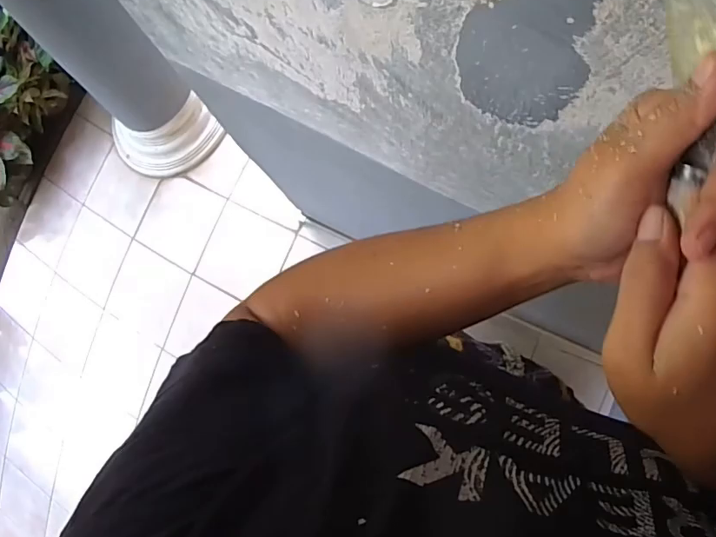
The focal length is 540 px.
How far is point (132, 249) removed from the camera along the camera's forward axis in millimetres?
1858

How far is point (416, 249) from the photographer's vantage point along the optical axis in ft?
0.951

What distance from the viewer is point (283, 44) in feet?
1.552

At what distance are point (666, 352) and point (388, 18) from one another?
283mm

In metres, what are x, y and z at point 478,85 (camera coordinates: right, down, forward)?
(0.087, -0.136, 0.372)

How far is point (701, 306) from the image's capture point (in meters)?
0.165

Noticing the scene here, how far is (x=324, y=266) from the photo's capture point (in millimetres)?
332

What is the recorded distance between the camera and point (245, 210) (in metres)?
1.821

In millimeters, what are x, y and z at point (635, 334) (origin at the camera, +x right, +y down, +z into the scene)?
(104, 28, 184)

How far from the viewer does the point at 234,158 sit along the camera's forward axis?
6.081 ft

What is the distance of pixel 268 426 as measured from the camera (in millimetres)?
251

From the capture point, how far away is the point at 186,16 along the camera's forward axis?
0.534 metres

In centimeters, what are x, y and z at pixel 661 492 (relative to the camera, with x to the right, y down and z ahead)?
(14.0, 11.8, 21.8)

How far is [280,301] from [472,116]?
0.225 meters
